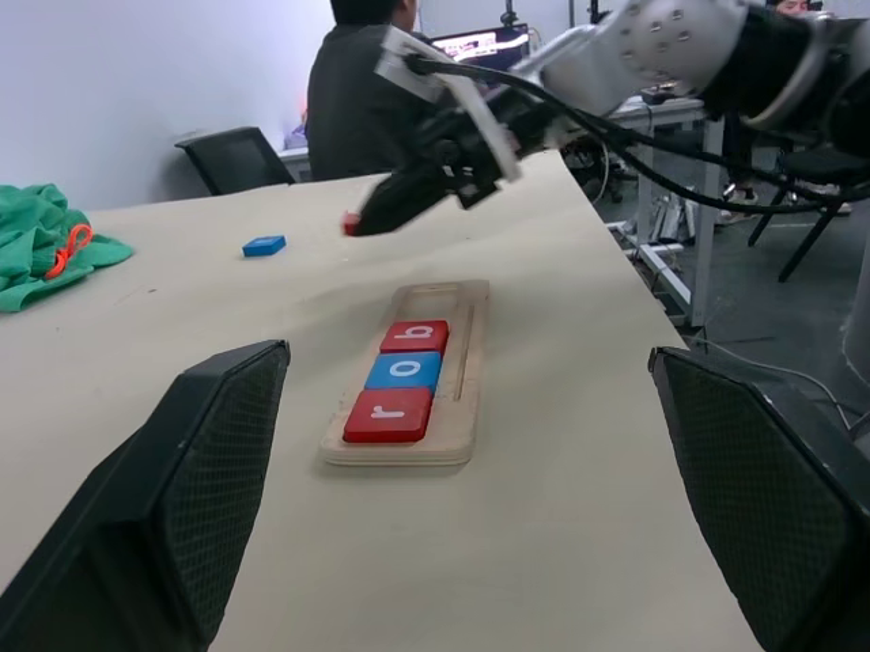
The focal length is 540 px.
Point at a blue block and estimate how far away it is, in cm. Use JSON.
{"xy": [397, 370], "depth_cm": 24.2}
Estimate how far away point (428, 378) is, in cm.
23.1
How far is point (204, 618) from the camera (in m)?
0.065
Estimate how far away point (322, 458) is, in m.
0.209
